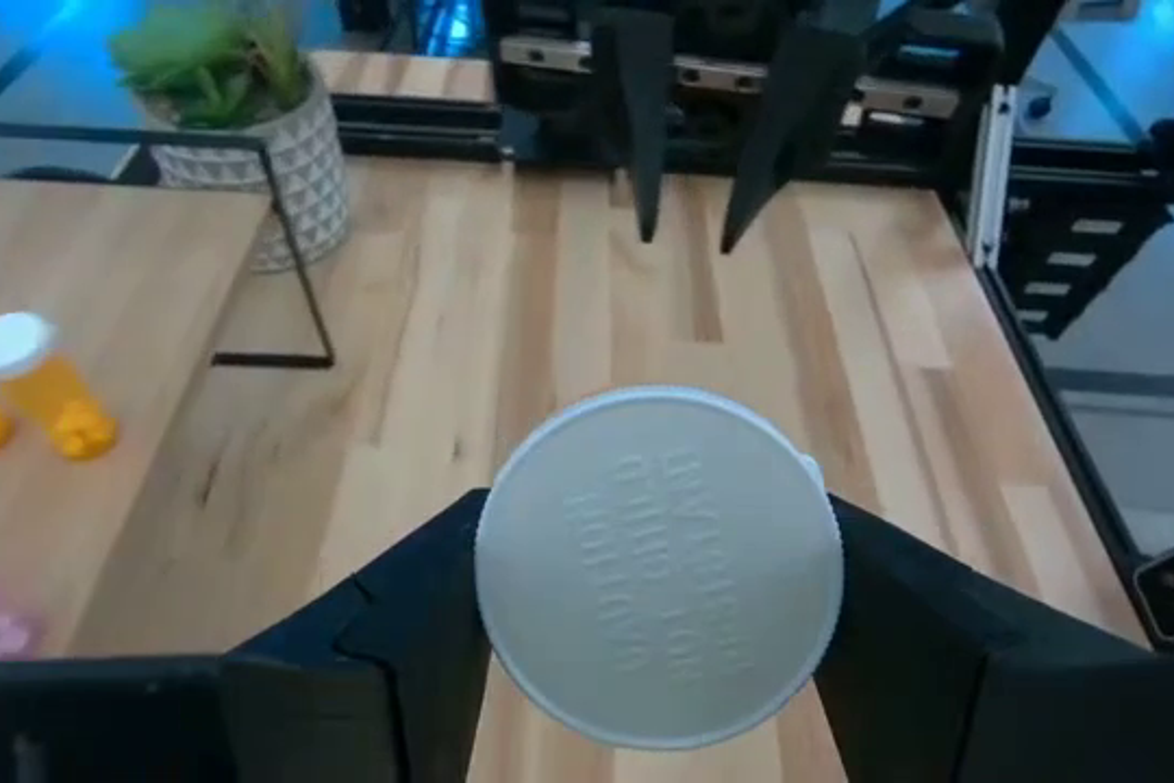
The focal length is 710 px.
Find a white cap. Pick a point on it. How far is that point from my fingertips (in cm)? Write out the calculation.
Where the fingertips would meet: at (635, 521), depth ≈ 11.0 cm
White cap: at (662, 551), depth ≈ 8.4 cm
Ahead = object depth - fingertip depth = 8.4 - 11.0 = -2.6 cm
Right of the fingertips ≈ 0.1 cm
Down from the fingertips ≈ -0.1 cm
Total distance = sqrt(ahead^2 + right^2 + down^2) = sqrt((-2.6)^2 + 0.1^2 + (-0.1)^2) = 2.6 cm
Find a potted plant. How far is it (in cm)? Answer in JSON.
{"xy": [207, 57], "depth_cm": 46.1}
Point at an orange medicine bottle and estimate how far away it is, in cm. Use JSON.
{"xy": [5, 349], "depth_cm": 23.9}
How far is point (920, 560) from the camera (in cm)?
7.8
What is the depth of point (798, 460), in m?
0.083
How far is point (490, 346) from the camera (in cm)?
52.6
